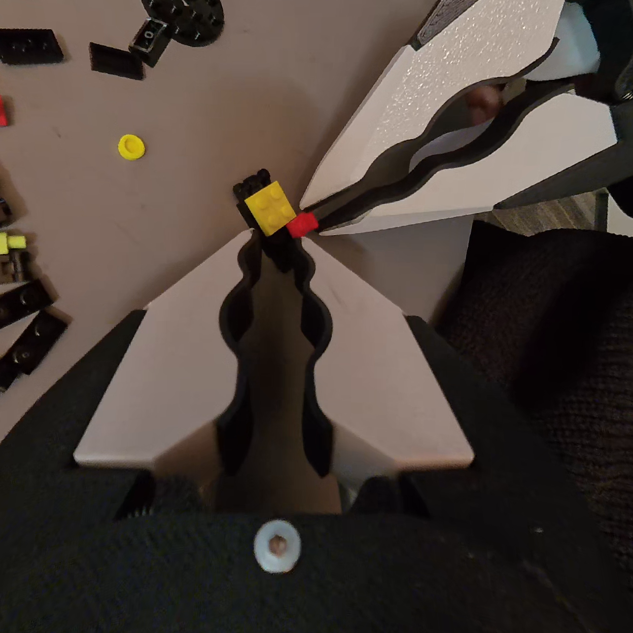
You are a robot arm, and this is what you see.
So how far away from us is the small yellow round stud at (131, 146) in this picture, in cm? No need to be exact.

12 centimetres

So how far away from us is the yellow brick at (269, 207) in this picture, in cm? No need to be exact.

15 centimetres

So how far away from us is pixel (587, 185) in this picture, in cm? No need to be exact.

14 centimetres

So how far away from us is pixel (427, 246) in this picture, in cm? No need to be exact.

23 centimetres

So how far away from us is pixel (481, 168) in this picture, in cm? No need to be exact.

14 centimetres

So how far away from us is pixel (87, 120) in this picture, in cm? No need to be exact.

11 centimetres

